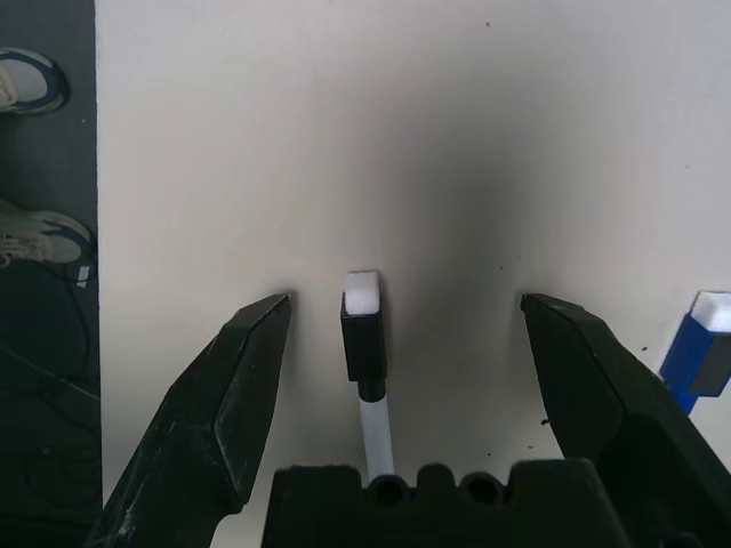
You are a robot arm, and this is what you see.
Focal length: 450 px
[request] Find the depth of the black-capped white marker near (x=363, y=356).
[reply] about 13.4 cm
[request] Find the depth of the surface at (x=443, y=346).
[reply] about 14.6 cm
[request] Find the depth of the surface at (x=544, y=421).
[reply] about 16.1 cm
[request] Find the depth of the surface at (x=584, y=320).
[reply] about 10.1 cm
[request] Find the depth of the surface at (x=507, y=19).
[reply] about 10.2 cm
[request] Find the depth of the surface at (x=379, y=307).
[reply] about 13.2 cm
